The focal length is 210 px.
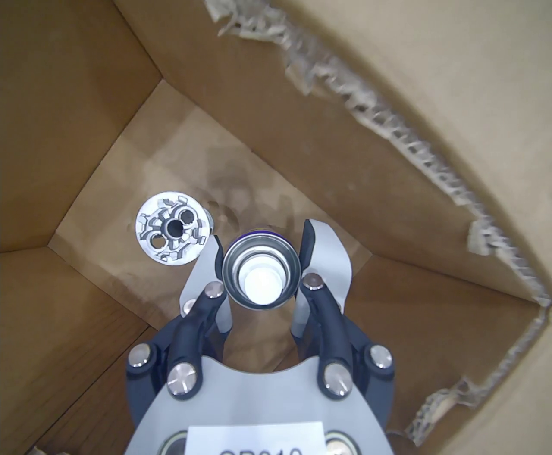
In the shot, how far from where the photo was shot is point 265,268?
9.1cm

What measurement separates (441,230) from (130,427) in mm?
233

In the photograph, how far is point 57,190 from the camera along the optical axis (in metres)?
0.17

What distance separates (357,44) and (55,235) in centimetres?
30.0

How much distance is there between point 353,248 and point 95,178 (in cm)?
28.1

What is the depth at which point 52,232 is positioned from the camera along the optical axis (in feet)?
0.66

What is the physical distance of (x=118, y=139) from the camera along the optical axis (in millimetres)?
201

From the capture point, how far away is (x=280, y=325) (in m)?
0.23

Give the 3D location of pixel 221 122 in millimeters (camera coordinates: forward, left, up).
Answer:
(198, 53, 102)

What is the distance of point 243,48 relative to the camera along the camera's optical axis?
8.1 cm

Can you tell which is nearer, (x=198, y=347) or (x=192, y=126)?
(x=198, y=347)

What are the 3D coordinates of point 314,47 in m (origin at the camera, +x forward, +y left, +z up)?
(0.063, -0.012, 0.058)

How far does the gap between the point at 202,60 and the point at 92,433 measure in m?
0.24

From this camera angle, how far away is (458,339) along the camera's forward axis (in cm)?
11.0

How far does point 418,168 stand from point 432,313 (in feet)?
0.35

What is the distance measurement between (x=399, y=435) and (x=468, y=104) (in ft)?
0.52

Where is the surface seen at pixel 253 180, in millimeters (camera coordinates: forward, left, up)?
(215, 22, 47)

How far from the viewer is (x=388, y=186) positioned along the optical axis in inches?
3.88

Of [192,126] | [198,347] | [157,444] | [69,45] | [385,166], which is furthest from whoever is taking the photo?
[192,126]

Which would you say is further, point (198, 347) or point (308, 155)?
point (308, 155)

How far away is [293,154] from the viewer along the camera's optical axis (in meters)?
0.14

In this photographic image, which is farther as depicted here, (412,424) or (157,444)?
(412,424)

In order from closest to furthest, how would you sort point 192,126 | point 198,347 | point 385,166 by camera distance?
point 198,347 → point 385,166 → point 192,126
